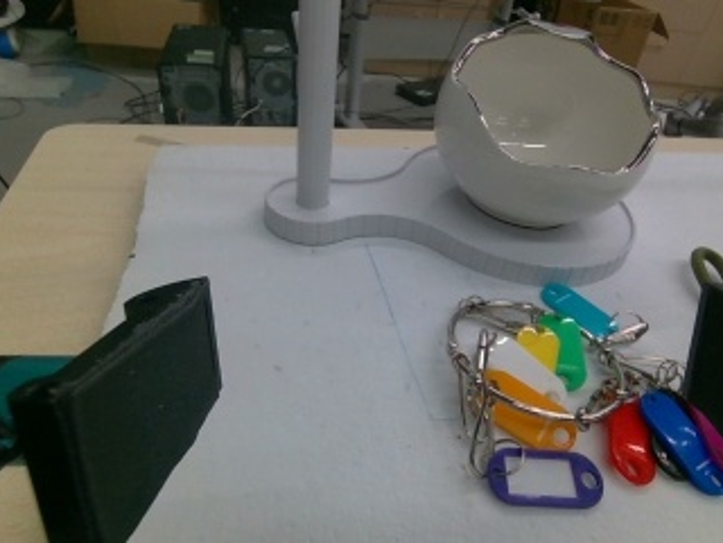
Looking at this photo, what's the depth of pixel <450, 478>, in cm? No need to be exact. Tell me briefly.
From the lens, pixel <450, 478> is about 19 cm away.
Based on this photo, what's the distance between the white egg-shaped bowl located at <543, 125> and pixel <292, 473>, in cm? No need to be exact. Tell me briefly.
Going straight from the white egg-shaped bowl located at <543, 125> to pixel <292, 473> covers 29 cm.
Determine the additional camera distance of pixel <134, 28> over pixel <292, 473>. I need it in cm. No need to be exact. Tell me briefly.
The distance from the camera to pixel <134, 28> exceeds that to pixel <292, 473> by 198 cm.
